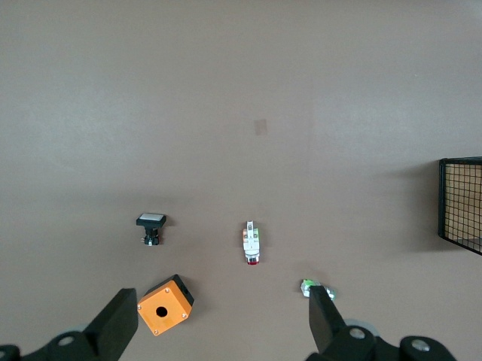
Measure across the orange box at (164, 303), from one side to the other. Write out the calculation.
Real span ≈ 8.2 cm
Opposite edges: (154, 287), (178, 323)
Span in pixels = √((178 − 154)² + (323 − 287)²) = 43 px
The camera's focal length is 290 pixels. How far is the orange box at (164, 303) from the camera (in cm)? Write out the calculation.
Distance = focal length × real span / span in pixels = 290 × 8.2 / 43 = 55.3 cm
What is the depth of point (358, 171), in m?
0.570
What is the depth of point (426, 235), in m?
0.580
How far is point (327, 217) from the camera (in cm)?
58.1
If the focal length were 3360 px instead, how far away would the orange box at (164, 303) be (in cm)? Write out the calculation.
Distance = focal length × real span / span in pixels = 3360 × 8.2 / 43 = 640.7 cm
